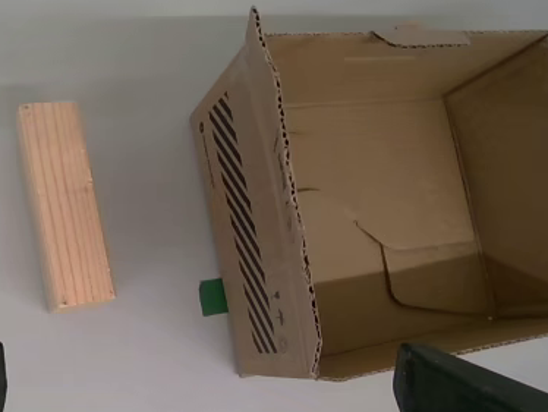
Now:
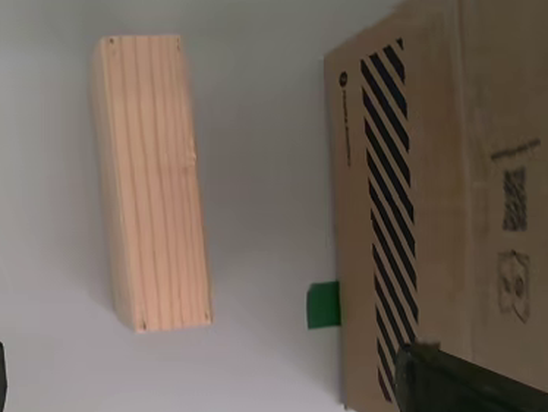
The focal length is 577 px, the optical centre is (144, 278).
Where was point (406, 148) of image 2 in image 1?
[240, 164]
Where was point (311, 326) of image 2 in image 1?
[205, 314]
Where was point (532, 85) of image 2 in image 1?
[270, 99]
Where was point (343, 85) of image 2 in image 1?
[202, 132]
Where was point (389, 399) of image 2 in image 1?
[265, 352]
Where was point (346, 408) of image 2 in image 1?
[241, 376]
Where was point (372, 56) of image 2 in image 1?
[214, 107]
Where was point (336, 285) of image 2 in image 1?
[220, 281]
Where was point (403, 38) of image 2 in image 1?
[227, 91]
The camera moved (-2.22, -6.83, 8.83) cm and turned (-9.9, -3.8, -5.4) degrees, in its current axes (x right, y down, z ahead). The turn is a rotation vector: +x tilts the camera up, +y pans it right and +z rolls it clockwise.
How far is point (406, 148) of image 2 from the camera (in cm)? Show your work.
Same point in image 1: (240, 164)
Lens distortion: small
Without the rotation = (240, 164) rotated by (9.9, 3.8, 5.4) degrees = (302, 66)
Shift in x = 302 - 406 = -104 px
Pixels from centre = 302 - 144 = 158 px
Depth = (focal length * move right - pixels from centre * move ahead) / shift = (577 * (-2.22) - 158 * 8.83) / (-104) = (-1280.94 - 1395.14) / (-104) = -2676.08 / (-104) = 25.7 cm
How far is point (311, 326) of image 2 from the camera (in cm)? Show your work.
Same point in image 1: (205, 314)
Lens distortion: small
Without the rotation = (205, 314) rotated by (9.9, 3.8, 5.4) degrees = (245, 221)
Shift in y = 221 - 326 = -105 px
Pixels from centre = 221 - 278 = -57 px
Depth = (focal length * move down - pixels from centre * move ahead) / shift = (577 * (-6.83) - (-57) * 8.83) / (-105) = (-3940.91 - (-503.31)) / (-105) = -3437.6 / (-105) = 32.7 cm
